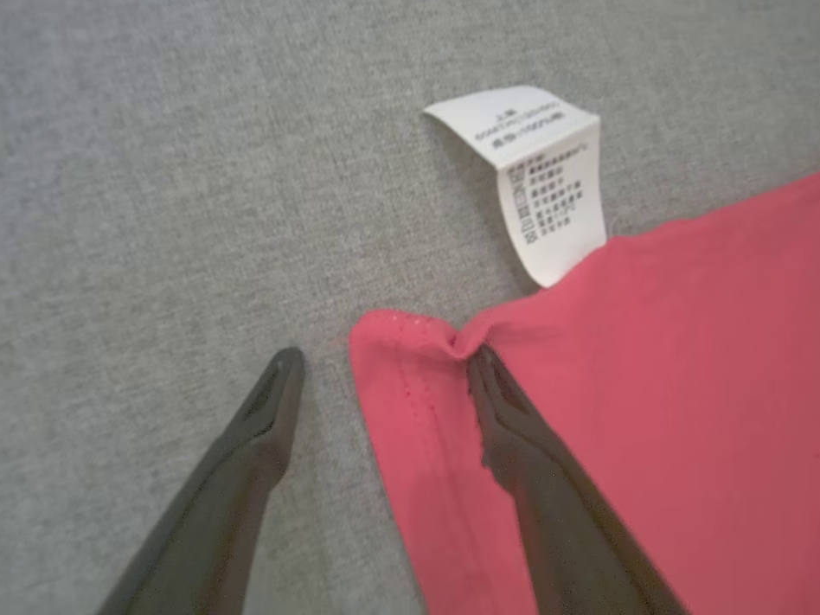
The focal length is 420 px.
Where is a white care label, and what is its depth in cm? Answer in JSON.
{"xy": [527, 131], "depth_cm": 9.7}
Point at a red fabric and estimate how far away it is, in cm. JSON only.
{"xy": [719, 358], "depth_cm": 12.2}
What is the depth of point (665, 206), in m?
0.124
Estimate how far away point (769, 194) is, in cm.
12.9
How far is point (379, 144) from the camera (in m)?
0.108
